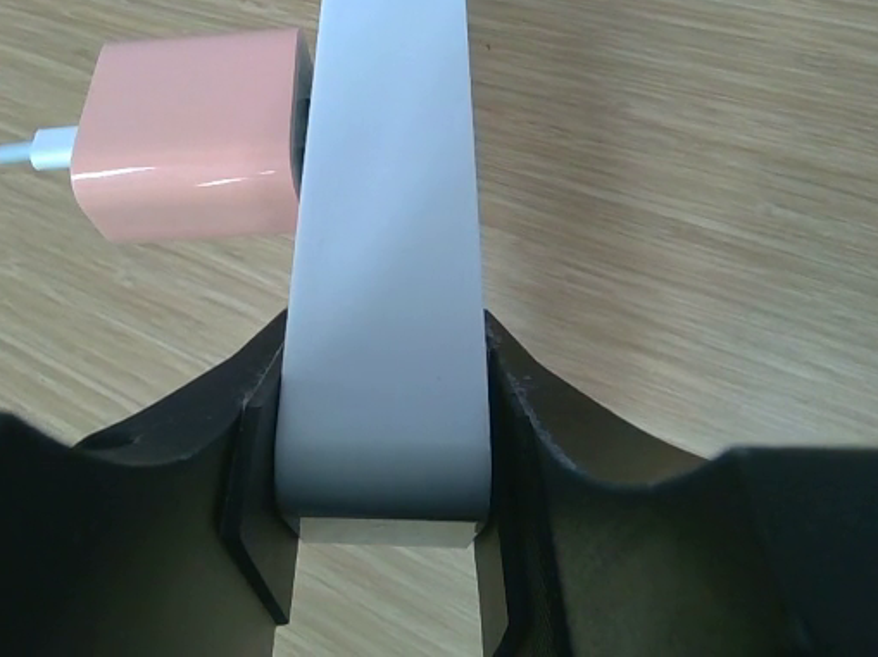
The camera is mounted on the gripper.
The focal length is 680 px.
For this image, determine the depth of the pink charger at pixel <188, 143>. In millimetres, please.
125 millimetres
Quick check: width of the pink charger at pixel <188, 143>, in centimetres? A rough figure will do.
4 centimetres
